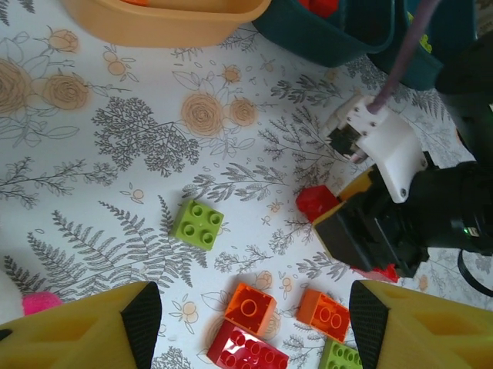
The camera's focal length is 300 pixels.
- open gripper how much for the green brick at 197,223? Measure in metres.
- The green brick at 197,223: about 0.034 m.
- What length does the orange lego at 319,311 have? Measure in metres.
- I'd guess 0.053 m.
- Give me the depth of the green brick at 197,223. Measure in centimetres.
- About 23.3 cm.
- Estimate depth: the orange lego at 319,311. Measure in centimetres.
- Its depth is about 27.8 cm.
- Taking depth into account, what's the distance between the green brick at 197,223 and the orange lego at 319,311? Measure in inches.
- Estimated: 5.7 in.
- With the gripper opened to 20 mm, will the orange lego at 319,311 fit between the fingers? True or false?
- False.
